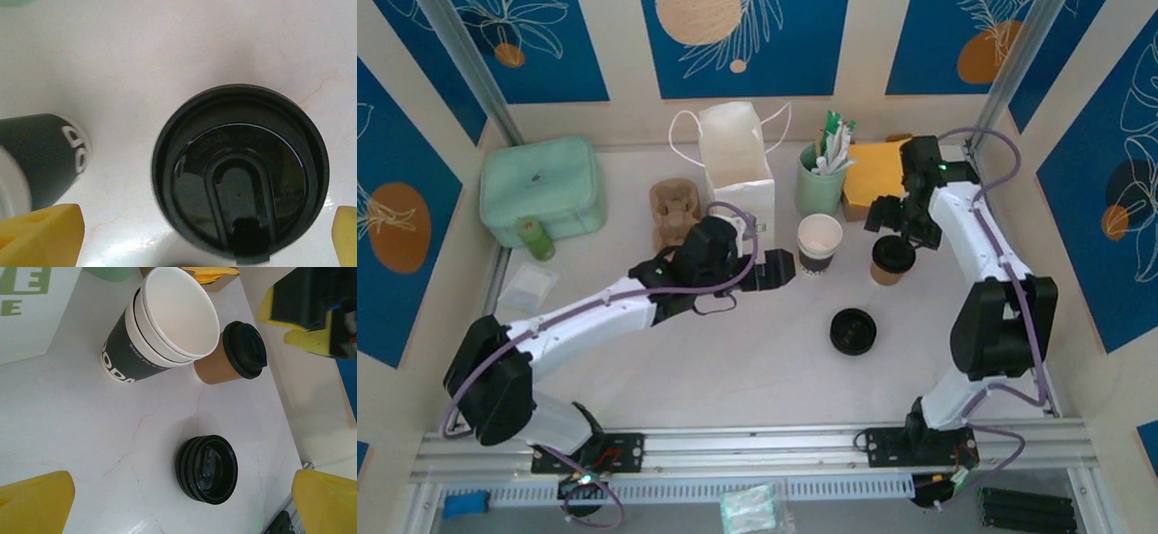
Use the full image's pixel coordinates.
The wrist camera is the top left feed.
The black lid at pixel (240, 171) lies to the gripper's right.
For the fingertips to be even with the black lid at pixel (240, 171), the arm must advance 3.4 centimetres.
